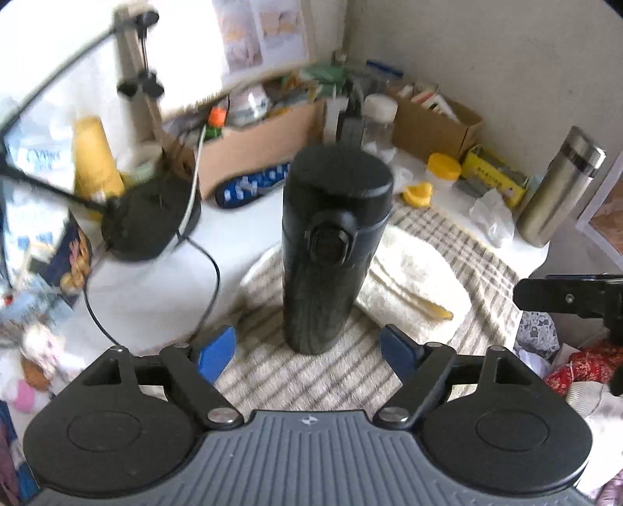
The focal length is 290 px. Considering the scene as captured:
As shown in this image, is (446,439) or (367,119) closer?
(446,439)

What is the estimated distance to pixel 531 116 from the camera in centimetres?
41.1

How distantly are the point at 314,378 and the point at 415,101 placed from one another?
20.97 inches

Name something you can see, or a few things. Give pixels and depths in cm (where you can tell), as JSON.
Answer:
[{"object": "steel flask", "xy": [557, 190]}, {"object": "round lid button", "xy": [327, 253], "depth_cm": 15.7}, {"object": "striped mat", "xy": [311, 373], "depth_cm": 27.8}, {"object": "folded white cloth", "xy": [409, 284], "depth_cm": 30.4}]

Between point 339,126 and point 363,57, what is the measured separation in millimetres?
347

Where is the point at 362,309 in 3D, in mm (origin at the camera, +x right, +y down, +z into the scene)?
(61, 56, 318)

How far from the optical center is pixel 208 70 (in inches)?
16.22

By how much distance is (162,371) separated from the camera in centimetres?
8.3

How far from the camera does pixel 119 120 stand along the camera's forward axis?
0.39 metres

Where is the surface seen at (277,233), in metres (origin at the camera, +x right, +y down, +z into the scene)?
(-0.041, -0.034, 0.399)

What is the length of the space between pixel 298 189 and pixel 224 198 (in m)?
0.30

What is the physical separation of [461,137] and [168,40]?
54.7cm

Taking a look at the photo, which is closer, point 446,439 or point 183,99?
point 446,439

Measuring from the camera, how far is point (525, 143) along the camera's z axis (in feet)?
1.50

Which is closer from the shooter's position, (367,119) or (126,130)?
(126,130)

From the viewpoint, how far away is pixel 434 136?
496 mm

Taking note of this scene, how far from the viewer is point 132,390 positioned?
0.202 feet

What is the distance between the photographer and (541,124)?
40.3cm
